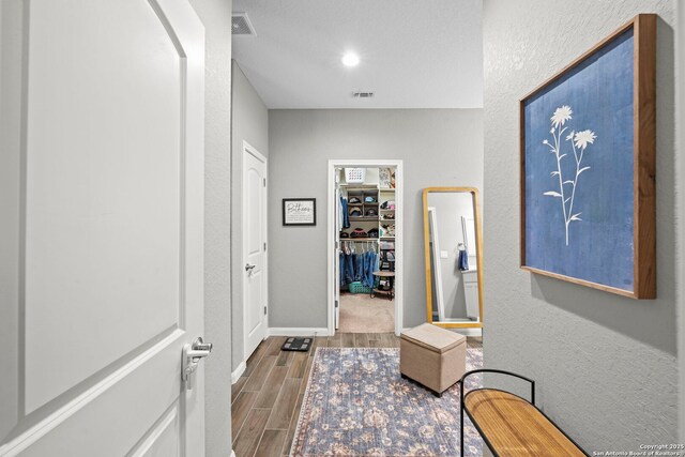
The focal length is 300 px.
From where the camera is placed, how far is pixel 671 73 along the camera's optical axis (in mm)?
639

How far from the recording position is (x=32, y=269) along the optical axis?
446 mm

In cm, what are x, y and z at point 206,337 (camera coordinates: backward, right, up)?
(-131, -59, -47)

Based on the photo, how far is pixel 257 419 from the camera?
205 centimetres

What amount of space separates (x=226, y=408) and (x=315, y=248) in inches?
86.0

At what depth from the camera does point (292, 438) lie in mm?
1861

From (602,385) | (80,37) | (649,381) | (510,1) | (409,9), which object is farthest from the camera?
(409,9)

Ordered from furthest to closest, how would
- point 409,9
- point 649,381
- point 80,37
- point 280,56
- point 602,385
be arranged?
point 280,56 > point 409,9 > point 602,385 > point 649,381 > point 80,37

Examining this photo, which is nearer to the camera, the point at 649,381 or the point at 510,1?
the point at 649,381

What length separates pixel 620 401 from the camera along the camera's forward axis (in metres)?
0.75

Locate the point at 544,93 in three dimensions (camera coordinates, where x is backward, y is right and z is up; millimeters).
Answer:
(-1018, 682, 456)

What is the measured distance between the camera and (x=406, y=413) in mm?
2100

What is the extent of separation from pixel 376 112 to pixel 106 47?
327 centimetres

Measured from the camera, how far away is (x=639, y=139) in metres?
0.67

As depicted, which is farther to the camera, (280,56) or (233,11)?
(280,56)

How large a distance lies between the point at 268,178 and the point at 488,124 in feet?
8.62

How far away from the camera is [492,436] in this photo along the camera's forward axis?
2.93ft

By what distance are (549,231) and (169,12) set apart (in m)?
1.30

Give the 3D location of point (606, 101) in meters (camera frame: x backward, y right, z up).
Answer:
(-0.77, 0.68, 0.33)

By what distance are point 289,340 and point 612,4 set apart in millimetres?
3446

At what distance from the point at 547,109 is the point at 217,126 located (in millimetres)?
1334

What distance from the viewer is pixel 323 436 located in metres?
1.87
